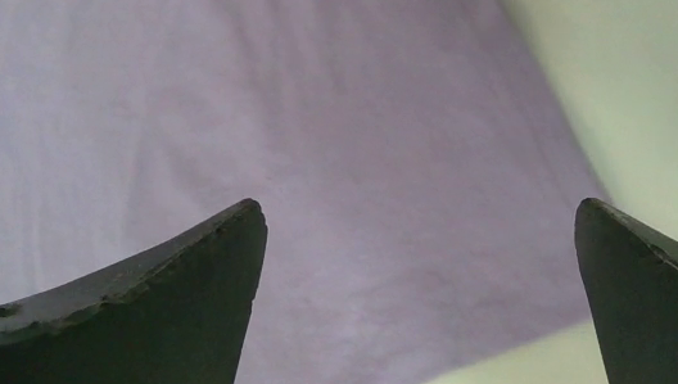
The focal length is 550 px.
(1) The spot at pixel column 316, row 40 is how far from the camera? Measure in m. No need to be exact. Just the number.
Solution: 0.27
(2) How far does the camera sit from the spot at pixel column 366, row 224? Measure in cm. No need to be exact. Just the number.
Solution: 26
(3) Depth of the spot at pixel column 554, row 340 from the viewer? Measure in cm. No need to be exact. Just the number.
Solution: 21
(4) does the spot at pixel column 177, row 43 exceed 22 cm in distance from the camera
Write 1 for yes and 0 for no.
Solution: 1
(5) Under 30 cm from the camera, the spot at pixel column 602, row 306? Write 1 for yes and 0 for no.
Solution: 1
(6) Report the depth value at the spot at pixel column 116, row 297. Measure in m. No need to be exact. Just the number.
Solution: 0.09
